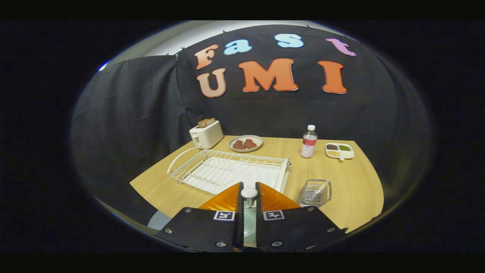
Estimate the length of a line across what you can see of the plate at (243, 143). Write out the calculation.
Real size ≈ 20.7 cm
Opposite edges: (229, 147), (262, 140)
Size in the image = sqrt((262 - 229)^2 + (147 - 140)^2) = 34 px
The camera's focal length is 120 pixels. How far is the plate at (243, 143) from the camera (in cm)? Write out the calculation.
Distance = focal length * real size / size in the image = 120 * 20.7 / 34 = 73.1 cm
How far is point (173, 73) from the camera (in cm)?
79.5
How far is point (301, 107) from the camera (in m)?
0.62
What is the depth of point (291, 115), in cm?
67.0
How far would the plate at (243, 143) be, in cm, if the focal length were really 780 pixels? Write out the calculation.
Distance = focal length * real size / size in the image = 780 * 20.7 / 34 = 474.9 cm
